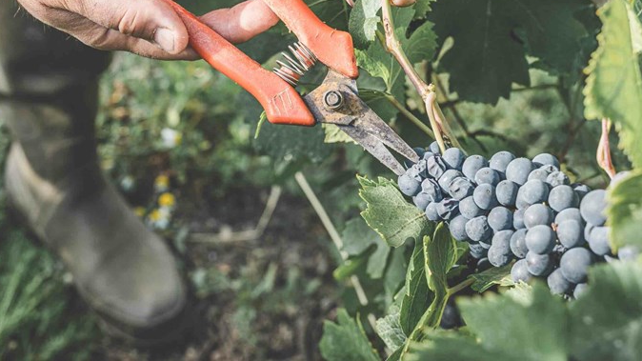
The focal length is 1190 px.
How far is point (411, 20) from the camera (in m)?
0.624
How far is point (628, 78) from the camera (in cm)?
49.0
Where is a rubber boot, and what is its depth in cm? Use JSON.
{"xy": [71, 172], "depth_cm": 101.6}
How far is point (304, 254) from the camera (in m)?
1.055
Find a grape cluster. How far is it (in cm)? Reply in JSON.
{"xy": [515, 213], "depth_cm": 52.4}
